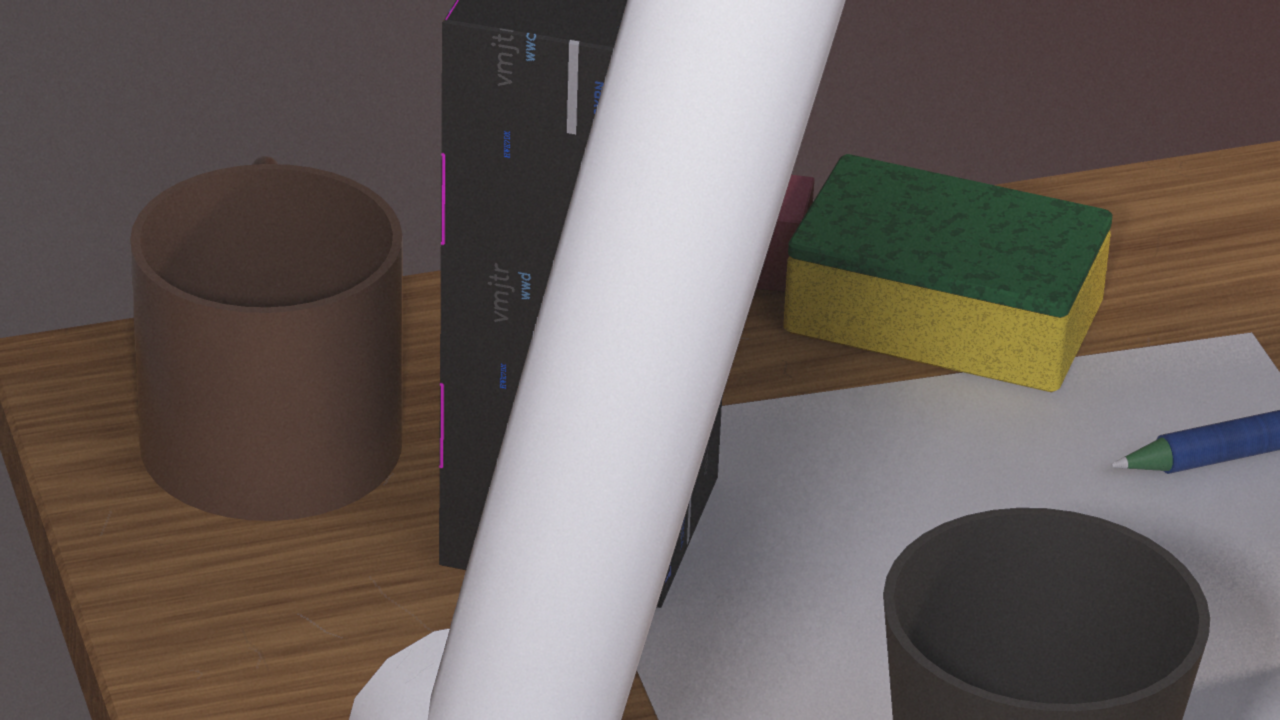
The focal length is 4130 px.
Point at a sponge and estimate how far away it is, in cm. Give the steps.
Pixel: (947, 272)
Edge pixels: (792, 237), (1099, 305)
Apparent size = √((1099 - 792)² + (305 - 237)²) = 314 px
True size ≈ 10.9 cm
Distance from the camera = focal length · true size / apparent size = 4130 · 10.9 / 314 = 143.4 cm
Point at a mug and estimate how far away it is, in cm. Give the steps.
Pixel: (268, 372)
Edge pixels: (265, 156), (268, 520)
Apparent size = √((268 - 265)² + (520 - 156)²) = 364 px
True size ≈ 11.9 cm
Distance from the camera = focal length · true size / apparent size = 4130 · 11.9 / 364 = 135.0 cm
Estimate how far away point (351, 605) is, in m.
1.272
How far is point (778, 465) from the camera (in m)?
1.339
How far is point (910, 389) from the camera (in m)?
1.376
